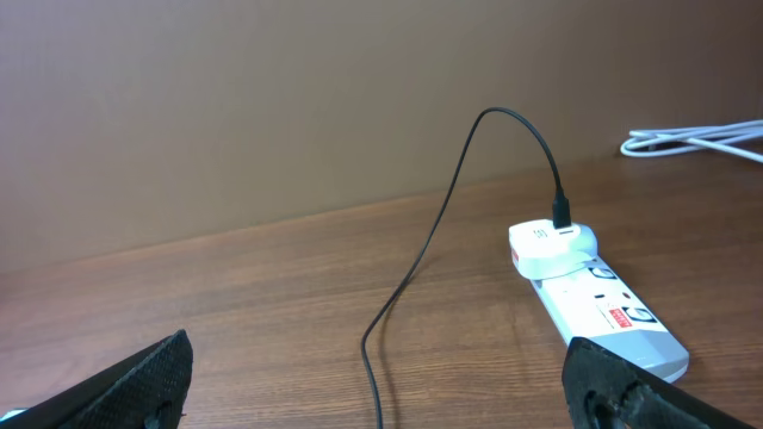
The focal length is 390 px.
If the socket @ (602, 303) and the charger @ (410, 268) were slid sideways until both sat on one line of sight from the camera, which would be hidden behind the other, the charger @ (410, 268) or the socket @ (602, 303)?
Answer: the charger
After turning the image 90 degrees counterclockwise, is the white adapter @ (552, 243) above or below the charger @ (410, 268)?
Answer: above
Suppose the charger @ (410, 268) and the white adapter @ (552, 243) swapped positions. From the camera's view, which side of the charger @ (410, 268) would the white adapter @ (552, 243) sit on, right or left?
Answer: left
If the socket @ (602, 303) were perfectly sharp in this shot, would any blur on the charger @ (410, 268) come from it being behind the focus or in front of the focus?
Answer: behind the focus
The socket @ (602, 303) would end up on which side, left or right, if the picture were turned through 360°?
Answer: right
